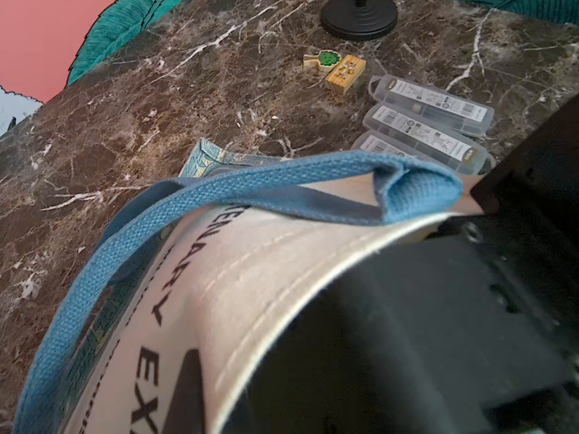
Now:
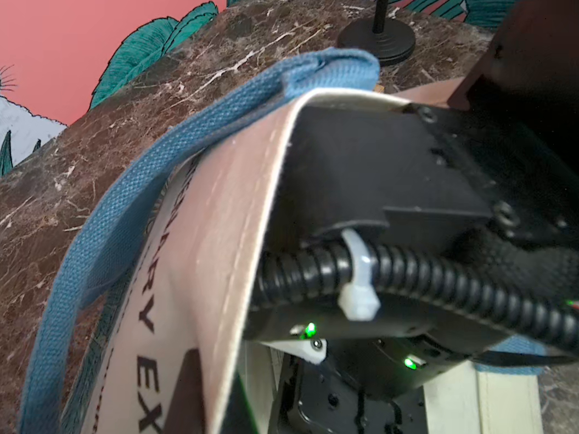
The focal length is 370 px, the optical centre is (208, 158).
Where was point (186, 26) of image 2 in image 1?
[166, 0]
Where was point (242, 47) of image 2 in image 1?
[223, 21]
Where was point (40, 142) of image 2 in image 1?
[15, 120]
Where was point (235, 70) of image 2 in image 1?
[216, 45]
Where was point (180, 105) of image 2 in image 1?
[161, 80]
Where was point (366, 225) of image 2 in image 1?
moved
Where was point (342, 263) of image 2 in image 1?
moved
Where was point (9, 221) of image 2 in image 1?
out of view
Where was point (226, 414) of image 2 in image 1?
on the gripper
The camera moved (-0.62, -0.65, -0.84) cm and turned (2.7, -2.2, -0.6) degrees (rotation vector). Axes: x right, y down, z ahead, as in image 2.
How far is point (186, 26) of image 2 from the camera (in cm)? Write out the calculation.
Same point in image 1: (166, 0)
Lens distortion: small, but non-square pixels can throw off triangulation
Depth ~ 72.8 cm
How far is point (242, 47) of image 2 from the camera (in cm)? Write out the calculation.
Same point in image 1: (223, 21)
Lens distortion: small, but non-square pixels can throw off triangulation
Depth ~ 68.0 cm
